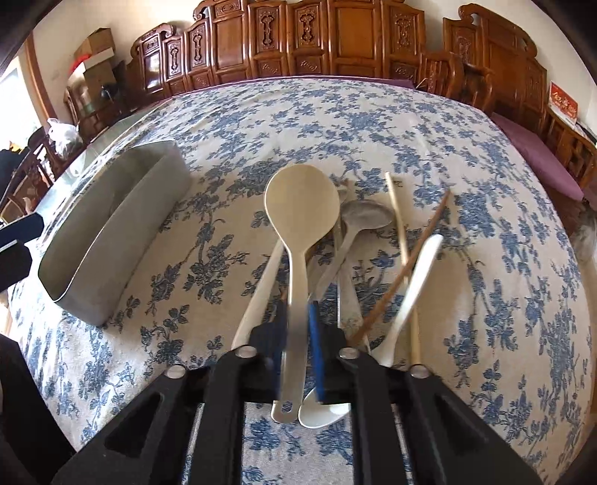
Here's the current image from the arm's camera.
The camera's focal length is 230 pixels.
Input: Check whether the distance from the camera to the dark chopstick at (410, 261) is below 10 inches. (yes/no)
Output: Yes.
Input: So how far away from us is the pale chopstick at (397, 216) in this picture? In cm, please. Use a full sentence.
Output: From the lens, the pale chopstick at (397, 216) is about 17.8 centimeters away.
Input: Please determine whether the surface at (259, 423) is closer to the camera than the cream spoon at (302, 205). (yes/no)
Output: Yes.
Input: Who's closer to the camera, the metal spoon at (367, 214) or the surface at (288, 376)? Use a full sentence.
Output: Checking the metal spoon at (367, 214) against the surface at (288, 376), the one with less depth is the surface at (288, 376).
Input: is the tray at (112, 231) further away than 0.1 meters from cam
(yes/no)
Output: Yes.
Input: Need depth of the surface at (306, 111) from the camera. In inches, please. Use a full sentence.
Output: The z-distance from the camera to the surface at (306, 111) is 12.9 inches.
